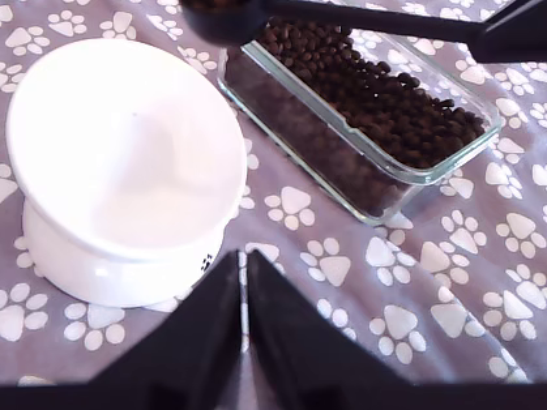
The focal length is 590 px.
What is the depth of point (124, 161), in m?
0.341
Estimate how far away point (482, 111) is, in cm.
40.6
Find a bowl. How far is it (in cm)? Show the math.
Pixel: (128, 153)
Edge pixels: (106, 39), (155, 302)
Span in pixels = √((155 − 106)² + (302 − 39)²) = 268 px
Real span ≈ 15.0 cm
Distance from the camera = focal length × real span / span in pixels = 590 × 15.0 / 268 = 33.0 cm
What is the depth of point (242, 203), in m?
0.384
